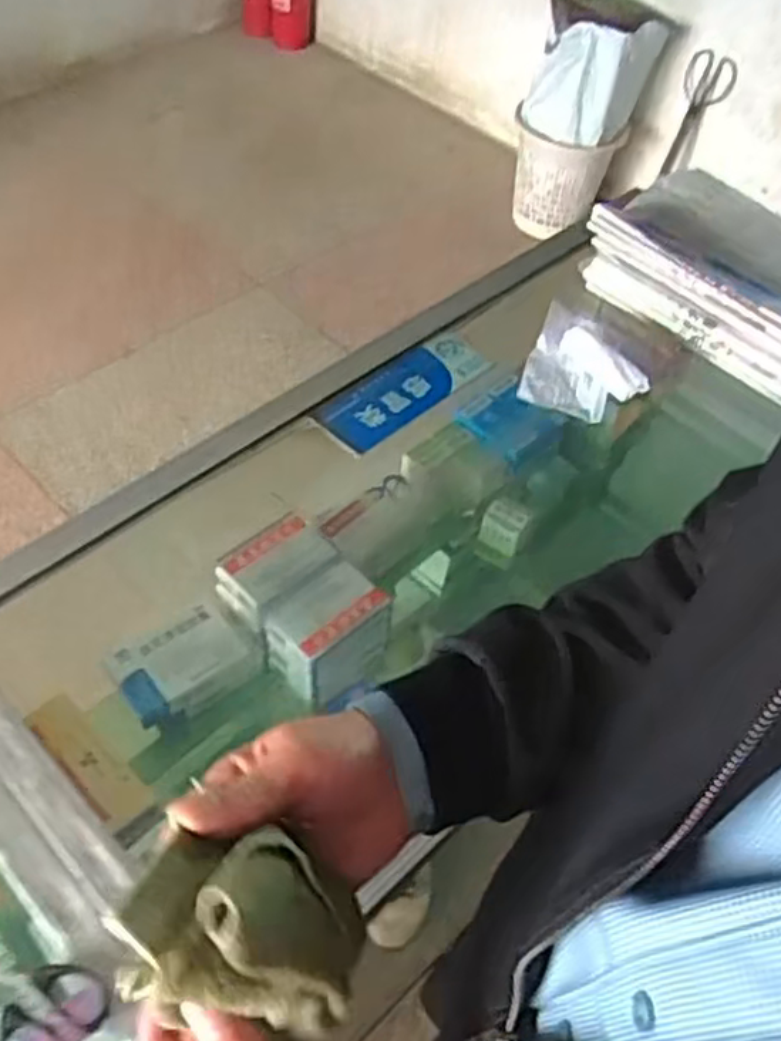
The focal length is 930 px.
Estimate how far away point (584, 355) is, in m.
0.93
